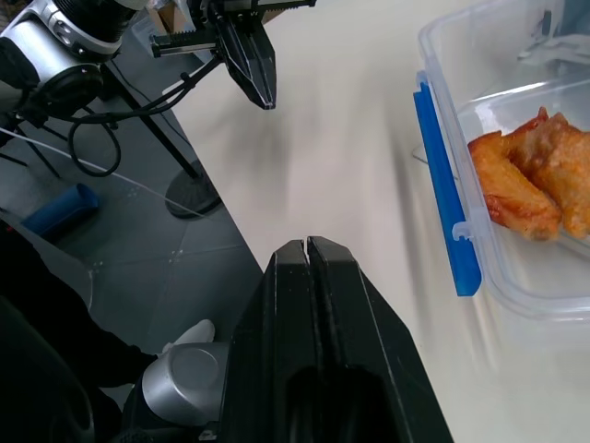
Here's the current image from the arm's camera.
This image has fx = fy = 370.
The camera sees the spot at (227, 202) at a depth of 35.7 cm.
Looking through the camera, the spot at (541, 219) is about 18.8 cm away.
The spot at (492, 388) and the spot at (541, 219) sit about 9.0 cm from each other.
As the crow flies, the spot at (537, 206) to the spot at (481, 162) is 3.9 cm.
The depth at the spot at (481, 162) is 21.1 cm.
From where the picture was taken, the spot at (537, 206) is about 18.9 cm away.
The picture puts the spot at (367, 120) at a depth of 34.3 cm.
The distance from the camera to the spot at (347, 97) is 37.9 cm.
